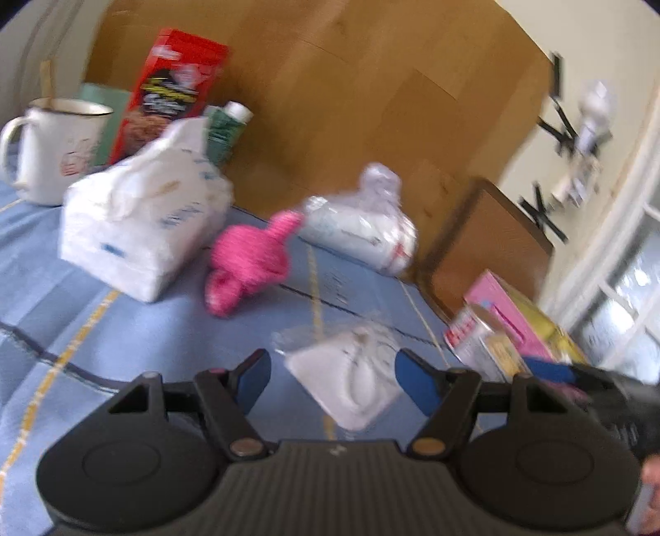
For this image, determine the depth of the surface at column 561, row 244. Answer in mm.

roughly 617 mm

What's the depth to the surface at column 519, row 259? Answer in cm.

roughly 55.5 cm

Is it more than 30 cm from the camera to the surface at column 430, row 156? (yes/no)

yes

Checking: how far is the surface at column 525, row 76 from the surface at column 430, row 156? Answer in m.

roughly 0.267 m

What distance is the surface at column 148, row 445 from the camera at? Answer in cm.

roughly 5.2 cm

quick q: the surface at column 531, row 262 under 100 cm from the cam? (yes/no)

yes

